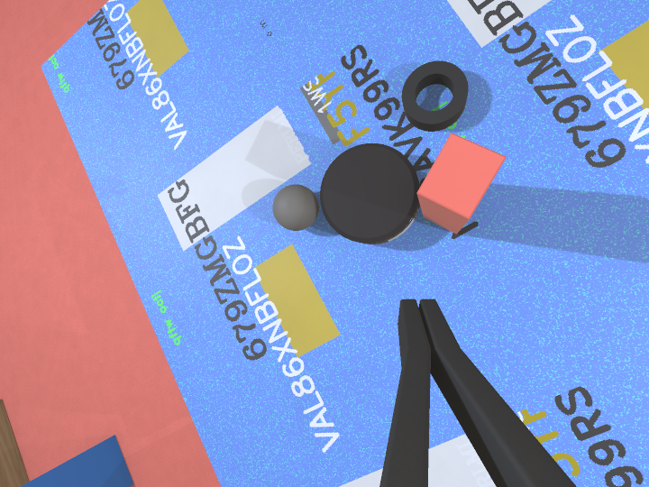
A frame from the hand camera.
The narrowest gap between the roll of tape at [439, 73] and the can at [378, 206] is 31 millimeters.
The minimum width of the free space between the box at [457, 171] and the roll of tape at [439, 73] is 44 millimeters.
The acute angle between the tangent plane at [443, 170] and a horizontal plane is 0 degrees.
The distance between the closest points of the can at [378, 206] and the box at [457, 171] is 6 millimeters.
